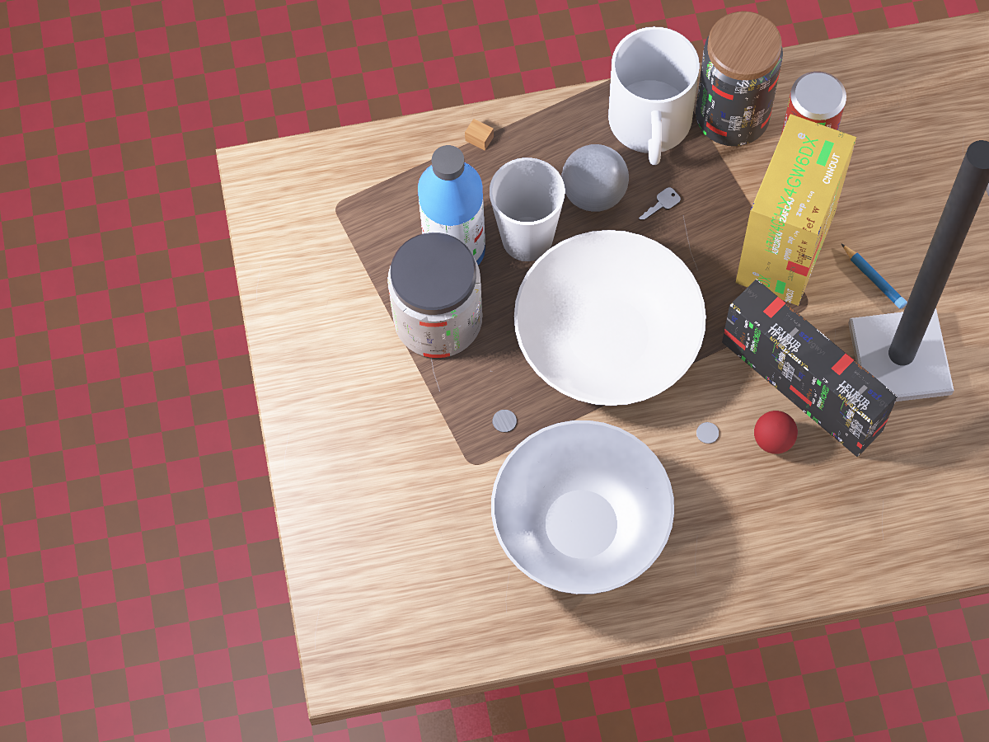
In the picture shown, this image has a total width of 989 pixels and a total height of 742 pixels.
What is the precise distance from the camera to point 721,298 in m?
2.106

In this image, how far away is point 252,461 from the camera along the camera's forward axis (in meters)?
2.852

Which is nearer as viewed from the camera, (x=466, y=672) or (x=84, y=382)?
(x=466, y=672)

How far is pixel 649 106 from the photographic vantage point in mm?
2082

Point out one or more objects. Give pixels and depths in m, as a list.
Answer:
- bowl (610, 317): 2.096 m

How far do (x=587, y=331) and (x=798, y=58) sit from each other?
380 millimetres

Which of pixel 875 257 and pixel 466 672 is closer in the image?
pixel 466 672

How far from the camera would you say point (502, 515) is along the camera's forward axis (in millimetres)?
1986

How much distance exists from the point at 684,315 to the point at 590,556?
25.6 cm

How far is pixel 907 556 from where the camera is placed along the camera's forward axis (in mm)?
2003

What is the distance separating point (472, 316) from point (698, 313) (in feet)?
0.713

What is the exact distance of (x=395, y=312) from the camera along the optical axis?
2036mm

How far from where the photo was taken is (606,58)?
307.8cm

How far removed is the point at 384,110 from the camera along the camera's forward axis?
3052 mm

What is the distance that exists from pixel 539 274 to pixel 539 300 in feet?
0.085

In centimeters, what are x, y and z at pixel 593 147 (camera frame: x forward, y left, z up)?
(210.4, -9.8, 21.9)

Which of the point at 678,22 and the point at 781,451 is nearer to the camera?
the point at 781,451

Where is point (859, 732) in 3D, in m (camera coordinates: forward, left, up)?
(2.699, -0.460, -0.456)
